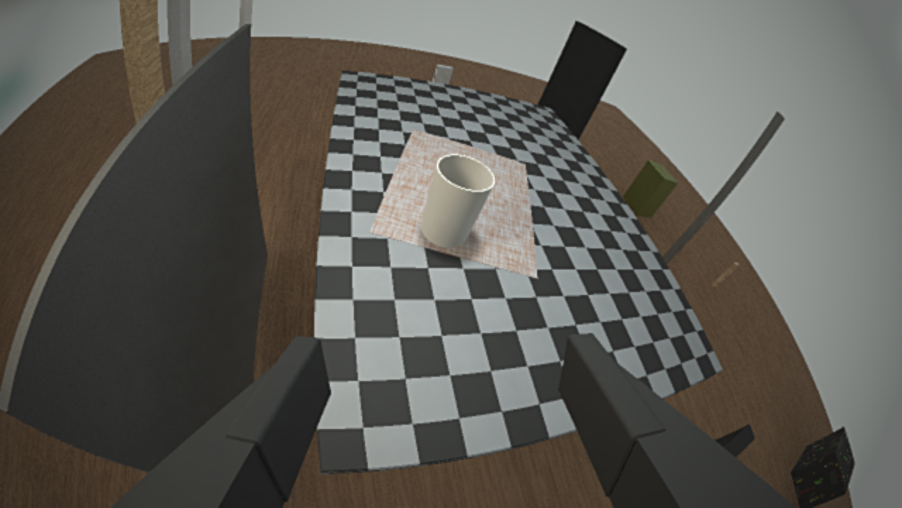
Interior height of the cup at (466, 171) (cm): 12.0
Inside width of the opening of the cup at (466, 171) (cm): 8.5
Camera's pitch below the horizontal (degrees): 46
